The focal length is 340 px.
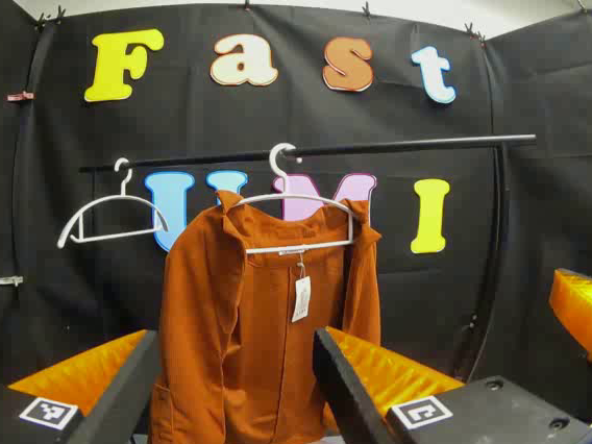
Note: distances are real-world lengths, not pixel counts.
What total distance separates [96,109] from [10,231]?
0.634 metres

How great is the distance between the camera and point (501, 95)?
1.082m

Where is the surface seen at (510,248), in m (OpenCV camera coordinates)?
(0.846, 0.144, 1.110)

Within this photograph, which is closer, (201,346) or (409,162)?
(201,346)

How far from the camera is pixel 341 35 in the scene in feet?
3.493

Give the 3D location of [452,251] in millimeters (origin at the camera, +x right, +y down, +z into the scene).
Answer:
(602, 142, 1172)

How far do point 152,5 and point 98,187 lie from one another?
2.960 feet

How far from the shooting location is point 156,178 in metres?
1.026

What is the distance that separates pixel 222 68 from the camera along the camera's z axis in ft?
3.449

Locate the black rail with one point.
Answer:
[311, 151]

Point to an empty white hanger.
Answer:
(113,218)

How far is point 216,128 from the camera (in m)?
1.075

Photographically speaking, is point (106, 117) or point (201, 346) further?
point (106, 117)

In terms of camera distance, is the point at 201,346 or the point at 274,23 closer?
the point at 201,346

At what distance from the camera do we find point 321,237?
642mm

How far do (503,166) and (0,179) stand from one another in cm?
192.0

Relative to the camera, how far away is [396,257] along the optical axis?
3.684 feet

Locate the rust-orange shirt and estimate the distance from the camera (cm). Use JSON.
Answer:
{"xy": [256, 331], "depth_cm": 64.2}

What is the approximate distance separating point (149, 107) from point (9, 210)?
0.711 meters

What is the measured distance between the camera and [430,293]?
3.804 ft
